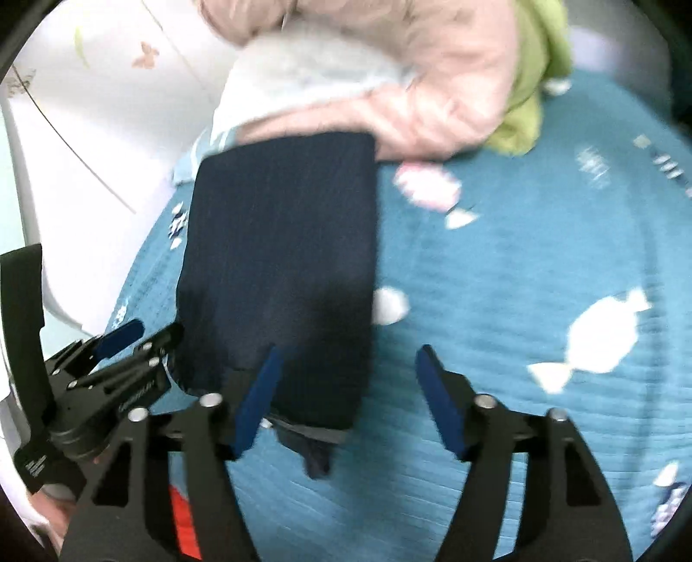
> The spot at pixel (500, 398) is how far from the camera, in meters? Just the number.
0.184
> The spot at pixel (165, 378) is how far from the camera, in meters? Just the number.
0.135
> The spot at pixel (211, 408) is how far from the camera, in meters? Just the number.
0.069
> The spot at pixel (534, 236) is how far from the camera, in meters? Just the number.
0.231
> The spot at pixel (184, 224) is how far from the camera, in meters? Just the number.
0.472
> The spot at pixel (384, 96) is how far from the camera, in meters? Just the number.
0.266
